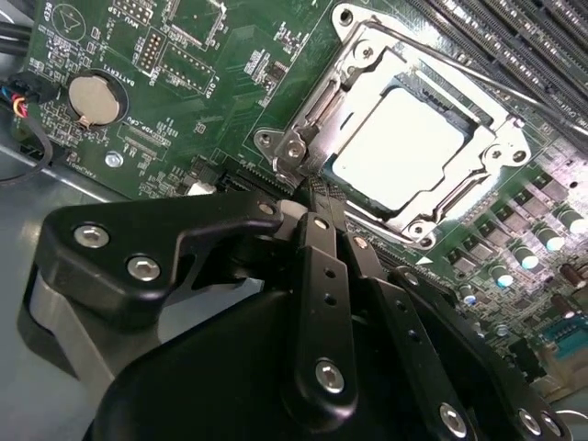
**Question:** Please tell me the depth of the cpu cover at (354, 87) as seen from the camera. I need it in mm. No need to be exact.
**Answer:** approximately 136 millimeters

**Question:** What's the z-distance of the spot at pixel (146, 93) from the camera? I need it in mm. No need to be exact.
**Answer:** approximately 148 millimeters

**Question:** Is the spot at pixel (37, 182) nearer the camera than the spot at pixel (154, 231), or is it the reverse?
**Answer:** the spot at pixel (154, 231)

**Question:** Which one is farther, camera-wise: the spot at pixel (305, 375) or the spot at pixel (277, 16)?
**Answer:** the spot at pixel (277, 16)

**Question:** Could you estimate how far the spot at pixel (408, 334) is from the camera? I need it in mm. No need to be exact.
**Answer:** approximately 83 millimeters

**Question:** the camera and the spot at pixel (120, 305) less than 100 millimeters apart?
**Answer:** yes

**Question:** how far away is the cpu cover at (354, 87) from the spot at pixel (146, 93)
I need it in mm. No need to be exact.
**Answer:** approximately 83 millimeters

